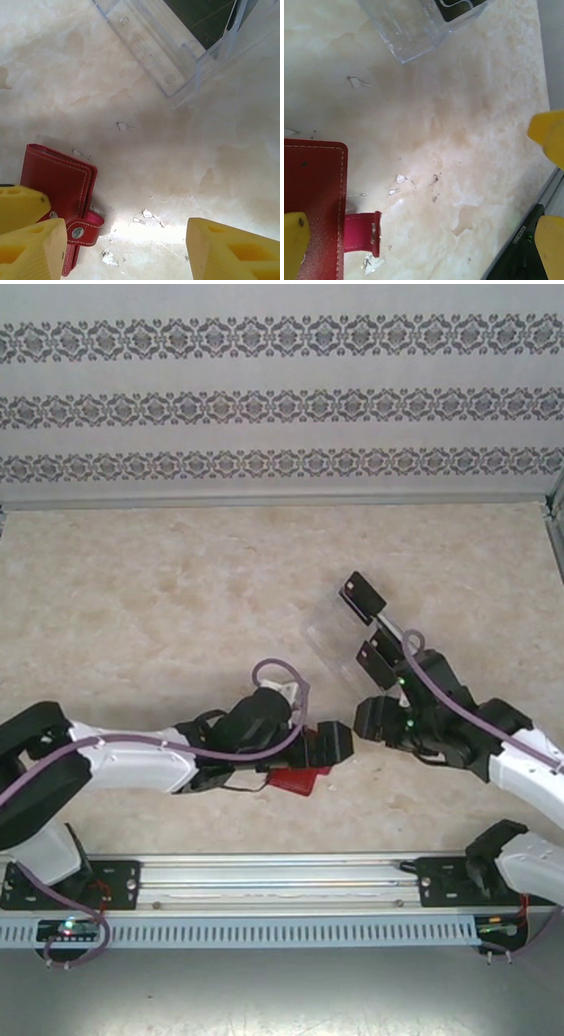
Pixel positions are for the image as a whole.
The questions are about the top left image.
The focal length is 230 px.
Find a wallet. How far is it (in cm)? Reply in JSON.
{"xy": [57, 181], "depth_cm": 19.5}
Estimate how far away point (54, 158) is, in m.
0.196
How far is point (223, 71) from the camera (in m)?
0.155
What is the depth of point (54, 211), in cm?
19.6
